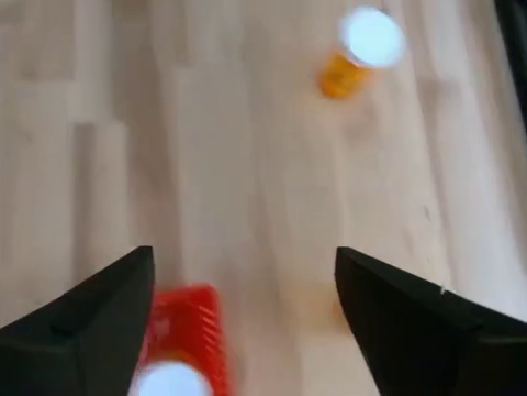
How far off are the gripper fingertips from the basket located at (187, 319)?
Answer: The basket located at (187, 319) is 147 mm away.
Measure the gap from the fingertips to the white cap located at (169, 381).
Answer: The white cap located at (169, 381) is 134 mm away.
